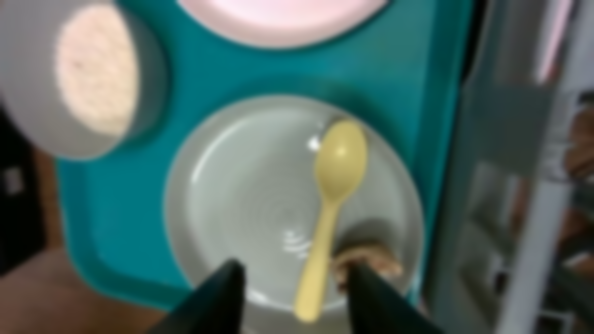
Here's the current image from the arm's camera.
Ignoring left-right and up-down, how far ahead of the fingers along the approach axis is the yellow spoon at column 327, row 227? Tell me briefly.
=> The yellow spoon at column 327, row 227: 11.0 cm.
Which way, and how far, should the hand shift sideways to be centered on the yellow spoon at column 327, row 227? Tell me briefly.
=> Just about 2.3 cm right.
